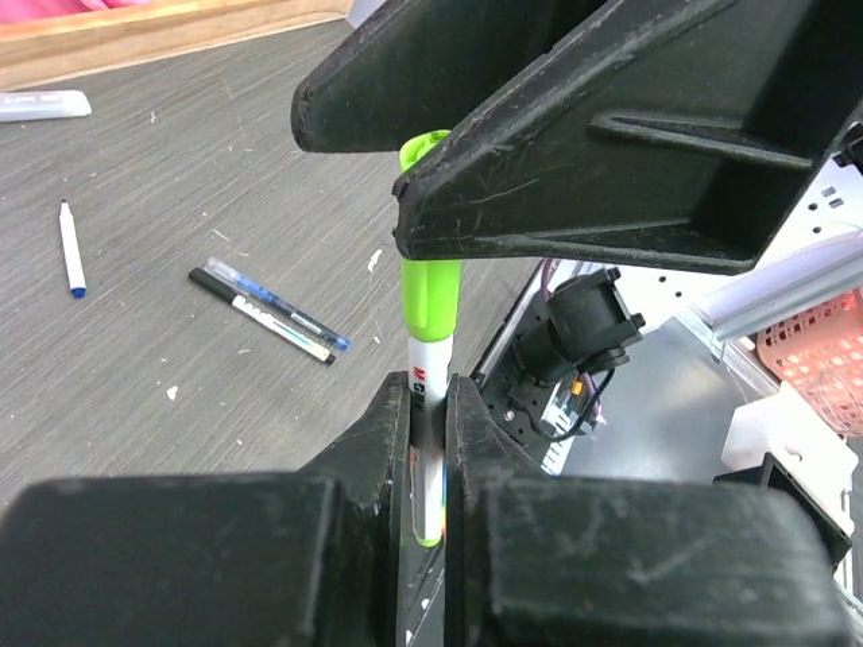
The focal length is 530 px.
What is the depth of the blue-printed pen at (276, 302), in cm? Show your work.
Actual size ≈ 14.2 cm
Endpoints: (207, 261), (348, 346)
Size in pixels = √((348 - 207)² + (346 - 261)²) = 165 px
Depth = focal length × actual size / size in pixels = 530 × 14.2 / 165 = 45.6 cm
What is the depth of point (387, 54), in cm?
10.4
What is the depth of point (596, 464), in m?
0.572
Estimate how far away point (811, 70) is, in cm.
9.7
